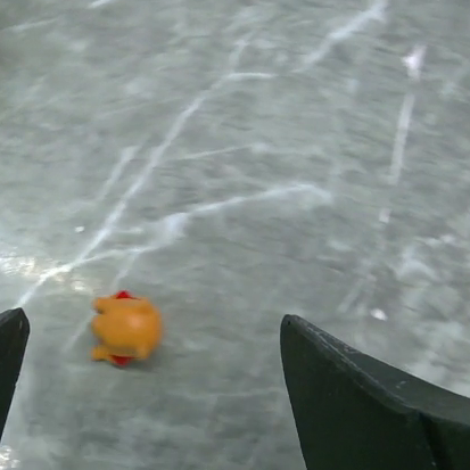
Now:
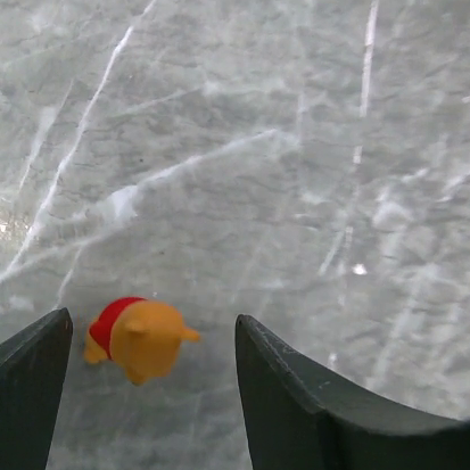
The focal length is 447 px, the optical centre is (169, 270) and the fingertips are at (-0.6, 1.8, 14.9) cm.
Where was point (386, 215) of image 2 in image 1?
[409, 271]
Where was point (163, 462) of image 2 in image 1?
[174, 448]
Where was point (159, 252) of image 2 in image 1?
[198, 267]
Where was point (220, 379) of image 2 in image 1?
[236, 385]
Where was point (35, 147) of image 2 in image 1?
[114, 174]
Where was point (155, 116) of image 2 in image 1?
[210, 163]
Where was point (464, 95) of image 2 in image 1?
out of view
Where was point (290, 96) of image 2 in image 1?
[326, 160]
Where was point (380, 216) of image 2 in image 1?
[404, 271]
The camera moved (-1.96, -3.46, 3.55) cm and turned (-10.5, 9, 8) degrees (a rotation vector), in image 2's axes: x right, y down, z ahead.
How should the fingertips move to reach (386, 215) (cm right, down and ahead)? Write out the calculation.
In image 1: (409, 271)
Lens distortion: small
With the camera's turn undone = (409, 271) rotated by (10.5, -9, -8) degrees = (322, 164)
Disparity in x = 322 − 386 = -64 px
Pixels from centre = 322 − 169 = 153 px
Depth = (focal length × move right − pixels from centre × move ahead) ÷ disparity = (447 × (-1.96) − 153 × 3.55) ÷ (-64) = (-876.12 − 543.15) ÷ (-64) = -1419.27 ÷ (-64) = 22.2 cm
Right of the camera = (x − centre x) × depth ÷ focal length = (386 − 169) × 22.2 ÷ 447 = 10.8 cm
Down from the camera = (y − centre y) × depth ÷ focal length = (215 − 270) × 22.2 ÷ 447 = -2.7 cm
Offset = (right, down, depth) − fingertips = (10.8, -2.7, 22.2) − (-0.6, 1.8, 14.9) = (11.4, -4.5, 7.3) cm
Between the fingers? no
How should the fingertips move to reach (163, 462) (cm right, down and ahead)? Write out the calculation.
In image 1: (174, 448)
Lens distortion: small
With the camera's turn undone = (174, 448) rotated by (10.5, -9, -8) degrees = (123, 362)
Disparity in y = 362 − 462 = -100 px
Pixels from centre = 362 − 270 = 92 px
Depth = (focal length × move down − pixels from centre × move ahead) ÷ disparity = (447 × (-3.46) − 92 × 3.55) ÷ (-100) = (-1546.62 − 326.6) ÷ (-100) = -1873.22 ÷ (-100) = 18.7 cm
Right of the camera = (x − centre x) × depth ÷ focal length = (163 − 169) × 18.7 ÷ 447 = -0.3 cm
Down from the camera = (y − centre y) × depth ÷ focal length = (462 − 270) × 18.7 ÷ 447 = 8.0 cm
Offset = (right, down, depth) − fingertips = (-0.3, 8.0, 18.7) − (-0.6, 1.8, 14.9) = (0.3, 6.2, 3.8) cm
Between the fingers? no
